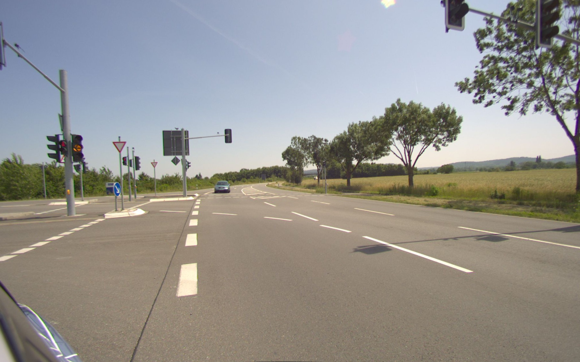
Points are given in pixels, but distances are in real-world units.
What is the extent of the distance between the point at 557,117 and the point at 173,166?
28.3 meters

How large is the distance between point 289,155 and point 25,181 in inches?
1902

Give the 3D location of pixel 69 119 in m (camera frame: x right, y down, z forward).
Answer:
(-9.23, -2.50, 12.91)

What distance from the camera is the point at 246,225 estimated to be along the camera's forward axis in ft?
32.9

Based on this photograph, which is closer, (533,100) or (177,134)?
(533,100)

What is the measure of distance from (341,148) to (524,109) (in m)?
26.9

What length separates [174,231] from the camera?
356 inches

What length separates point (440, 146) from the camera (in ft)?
102

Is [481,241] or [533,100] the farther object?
[533,100]

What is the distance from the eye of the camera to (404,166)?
3090 centimetres

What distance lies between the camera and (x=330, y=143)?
47681 mm

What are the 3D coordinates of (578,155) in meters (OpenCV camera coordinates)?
(16.23, -1.34, 16.68)

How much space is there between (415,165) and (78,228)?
1135 inches

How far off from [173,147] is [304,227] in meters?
21.6

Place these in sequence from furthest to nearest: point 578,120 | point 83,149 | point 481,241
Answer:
point 578,120 → point 83,149 → point 481,241

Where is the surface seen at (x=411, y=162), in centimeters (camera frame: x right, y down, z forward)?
(1272, -169, 3047)

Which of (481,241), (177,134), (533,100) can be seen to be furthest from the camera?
(177,134)

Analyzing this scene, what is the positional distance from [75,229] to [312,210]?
9.60m

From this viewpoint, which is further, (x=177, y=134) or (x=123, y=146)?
(x=177, y=134)

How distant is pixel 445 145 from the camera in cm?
3023

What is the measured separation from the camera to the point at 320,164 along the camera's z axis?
54.1m

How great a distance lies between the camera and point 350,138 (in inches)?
1651

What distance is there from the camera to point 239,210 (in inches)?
602
